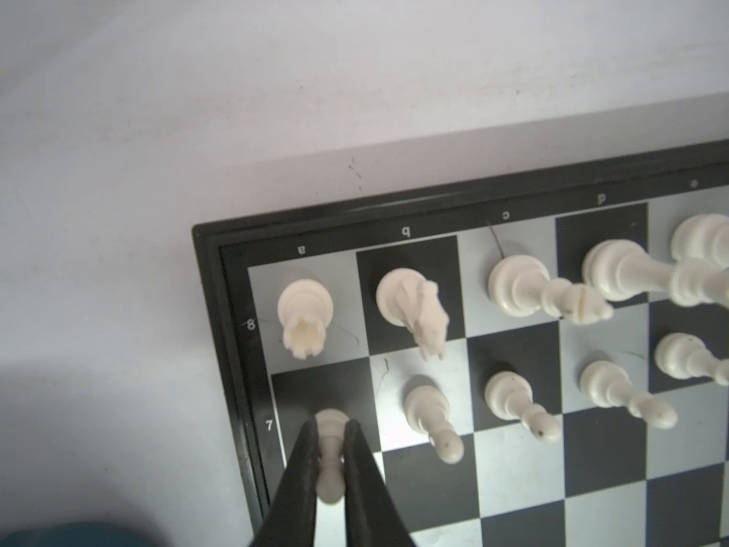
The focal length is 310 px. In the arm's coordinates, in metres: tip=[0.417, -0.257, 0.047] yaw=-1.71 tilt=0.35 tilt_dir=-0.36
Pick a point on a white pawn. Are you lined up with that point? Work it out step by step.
White pawn: pixel (507, 388)
Spot straight below the gripper: (329, 444)
Gap right in the image ≈ 0.063 m
Gap up in the image ≈ 0.009 m
Image right, in the arm's axes = (cos(yaw), sin(yaw)) = (cos(-1.71), sin(-1.71)) = (-0.139, -0.990)
Image up, in the arm's axes = (-sin(yaw), cos(yaw)) = (0.990, -0.139)
Move = gap right × image right + gap up × image up = 0.063 × (-0.139, -0.990) + 0.009 × (0.990, -0.139) = (0.000, -0.064) m
Target = tip + move = (0.417, -0.257) + (0.000, -0.064) = (0.417, -0.321) m
Length of the move = √(0.000² + (-0.064)²) = 0.064 m
Lined up (within 0.02 m)? 0.064 ≥ 0.02, so no
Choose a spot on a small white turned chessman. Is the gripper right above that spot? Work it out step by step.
Small white turned chessman: pixel (523, 289)
Spot straight below the gripper: (329, 444)
Gap right in the image ≈ 0.062 m
Gap up in the image ≈ 0.043 m
Image right, in the arm's axes = (cos(yaw), sin(yaw)) = (cos(-1.71), sin(-1.71)) = (-0.139, -0.990)
Image up, in the arm's axes = (-sin(yaw), cos(yaw)) = (0.990, -0.139)
Move = gap right × image right + gap up × image up = 0.062 × (-0.139, -0.990) + 0.043 × (0.990, -0.139) = (0.034, -0.067) m
Target = tip + move = (0.417, -0.257) + (0.034, -0.067) = (0.451, -0.324) m
Length of the move = √(0.034² + (-0.067)²) = 0.075 m
Lined up (within 0.02 m)? 0.075 ≥ 0.02, so no
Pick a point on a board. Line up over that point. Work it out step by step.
Board: pixel (629, 483)
Spot straight below the gripper: (329, 444)
Gap right in the image ≈ 0.125 m
Gap up in the image ≈ -0.036 m
Image right, in the arm's axes = (cos(yaw), sin(yaw)) = (cos(-1.71), sin(-1.71)) = (-0.139, -0.990)
Image up, in the arm's axes = (-sin(yaw), cos(yaw)) = (0.990, -0.139)
Move = gap right × image right + gap up × image up = 0.125 × (-0.139, -0.990) + (-0.036) × (0.990, -0.139) = (-0.053, -0.119) m
Target = tip + move = (0.417, -0.257) + (-0.053, -0.119) = (0.364, -0.376) m
Length of the move = √((-0.053)² + (-0.119)²) = 0.130 m
Lined up before the move (within 0.02 m)? 0.130 ≥ 0.02, so no
